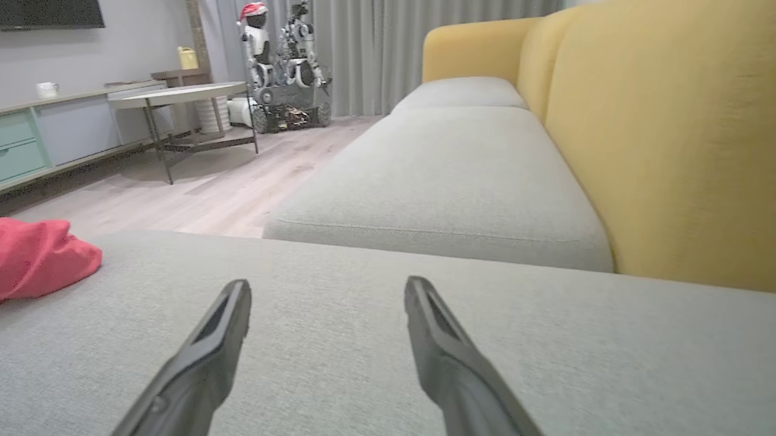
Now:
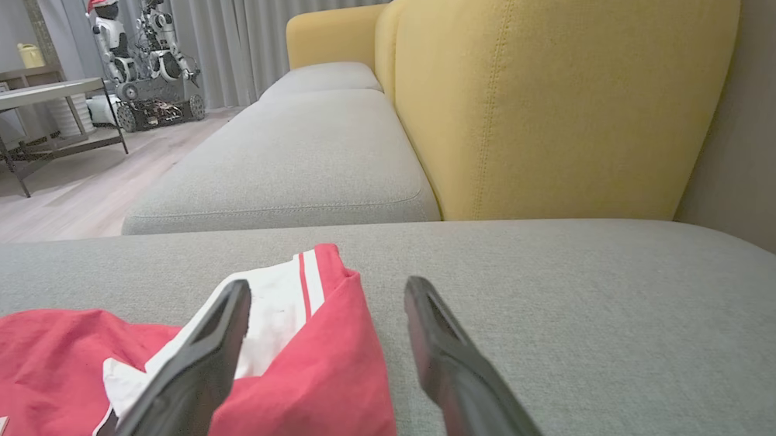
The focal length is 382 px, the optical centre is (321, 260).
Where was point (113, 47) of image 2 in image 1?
[257, 54]
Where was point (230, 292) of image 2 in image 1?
on the gripper
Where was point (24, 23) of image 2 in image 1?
[185, 29]
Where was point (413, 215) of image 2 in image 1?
[584, 259]
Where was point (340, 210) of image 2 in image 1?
[496, 242]
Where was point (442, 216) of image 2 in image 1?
[617, 266]
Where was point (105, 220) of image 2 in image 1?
[233, 214]
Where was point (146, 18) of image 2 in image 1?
[290, 27]
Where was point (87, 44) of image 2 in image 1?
[234, 50]
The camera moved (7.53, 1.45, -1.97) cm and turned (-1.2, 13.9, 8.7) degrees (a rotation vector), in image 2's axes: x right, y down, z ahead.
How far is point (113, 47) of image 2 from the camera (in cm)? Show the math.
Same point in image 1: (257, 54)
Lens distortion: small
Without the rotation = (257, 54) rotated by (1.2, -13.9, -8.7) degrees = (119, 46)
Disparity in x = 119 - 113 = 6 px, too small to triangulate
Depth ≈ 316.9 cm
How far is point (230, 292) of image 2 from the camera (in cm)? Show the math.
Same point in image 1: it moves with the camera, so can't triangulate
Depth ≈ 10.1 cm
